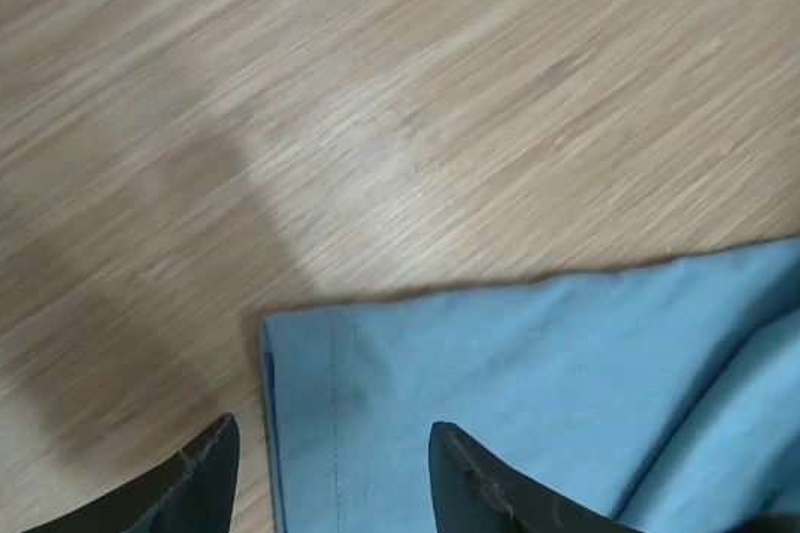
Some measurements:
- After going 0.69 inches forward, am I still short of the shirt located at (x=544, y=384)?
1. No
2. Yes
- 2
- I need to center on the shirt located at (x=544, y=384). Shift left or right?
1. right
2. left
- 1
